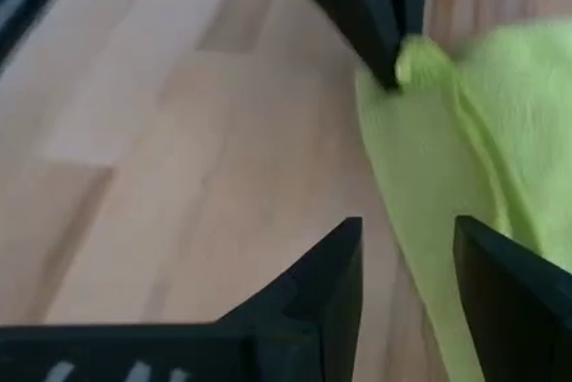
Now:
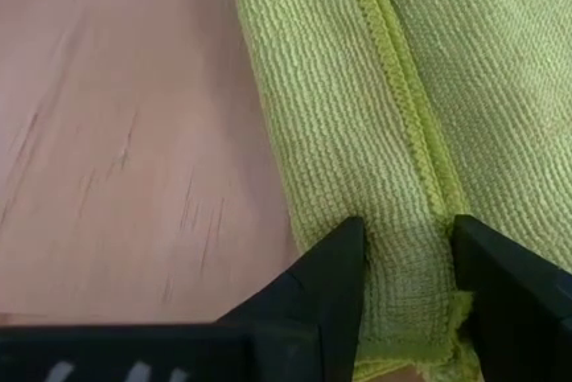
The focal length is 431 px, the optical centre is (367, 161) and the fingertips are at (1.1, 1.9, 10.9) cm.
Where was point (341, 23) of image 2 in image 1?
[444, 150]
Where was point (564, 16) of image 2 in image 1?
out of view
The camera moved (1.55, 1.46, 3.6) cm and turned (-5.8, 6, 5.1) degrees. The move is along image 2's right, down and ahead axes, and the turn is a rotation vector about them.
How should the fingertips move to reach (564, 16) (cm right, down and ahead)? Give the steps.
In image 1: out of view, so can't triangulate
Depth by eye ≈ 12.9 cm
Right of the camera = (x - centre x) × depth / focal length = (564 - 367) × 12.9 / 431 = 5.9 cm
Down from the camera = (y - centre y) × depth / focal length = (16 - 161) × 12.9 / 431 = -4.3 cm
Offset = (right, down, depth) - fingertips = (5.9, -4.3, 12.9) - (1.1, 1.9, 10.9) = (4.8, -6.2, 2.0) cm
If I closed now, would that point be between the fingertips? no
